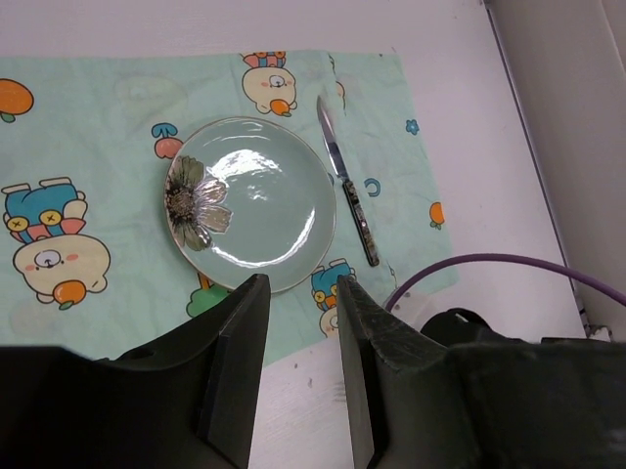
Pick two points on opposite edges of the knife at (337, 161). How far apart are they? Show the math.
Physical size ≈ 22.8 cm
Opposite edges: (316, 103), (376, 265)
Size in pixels = sqrt((376 - 316)^2 + (265 - 103)^2) = 173 px
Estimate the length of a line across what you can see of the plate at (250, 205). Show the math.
Physical size ≈ 20.5 cm
Opposite edges: (164, 198), (335, 209)
Size in pixels = sqrt((335 - 164)^2 + (209 - 198)^2) = 171 px
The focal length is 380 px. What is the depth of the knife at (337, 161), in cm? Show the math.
Distance = focal length * physical size / size in pixels = 380 * 22.8 / 173 = 50.1 cm
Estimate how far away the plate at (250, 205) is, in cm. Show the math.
Distance = focal length * physical size / size in pixels = 380 * 20.5 / 171 = 45.6 cm
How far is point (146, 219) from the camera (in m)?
0.386
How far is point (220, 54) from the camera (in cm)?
44.9
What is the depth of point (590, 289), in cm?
74.6
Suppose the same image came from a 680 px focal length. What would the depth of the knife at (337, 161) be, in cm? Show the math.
Distance = focal length * physical size / size in pixels = 680 * 22.8 / 173 = 89.6 cm
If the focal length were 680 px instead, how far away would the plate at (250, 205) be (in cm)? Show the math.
Distance = focal length * physical size / size in pixels = 680 * 20.5 / 171 = 81.5 cm
